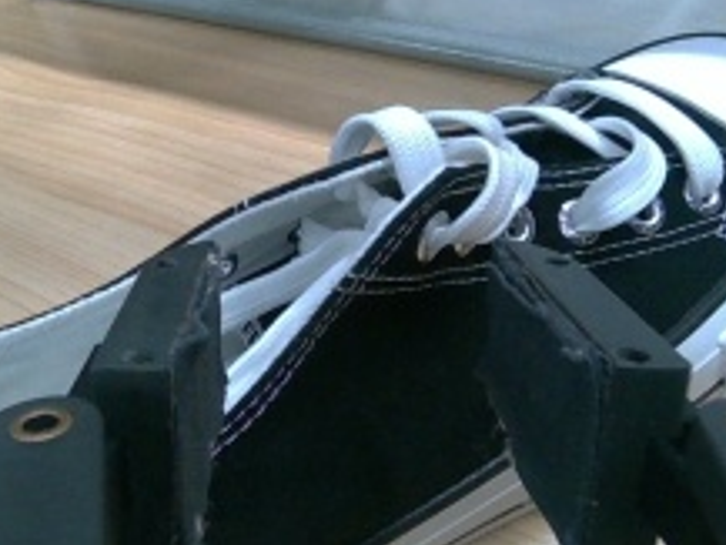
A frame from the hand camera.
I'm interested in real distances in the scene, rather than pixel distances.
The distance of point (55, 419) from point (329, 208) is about 80 mm.
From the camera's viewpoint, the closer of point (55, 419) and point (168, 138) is point (55, 419).
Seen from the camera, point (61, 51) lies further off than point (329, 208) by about 211 mm.
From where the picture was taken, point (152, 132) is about 292 mm away.
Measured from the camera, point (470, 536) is 157 mm away.
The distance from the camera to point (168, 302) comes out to 83 mm.
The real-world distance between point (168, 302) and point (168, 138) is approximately 220 mm.
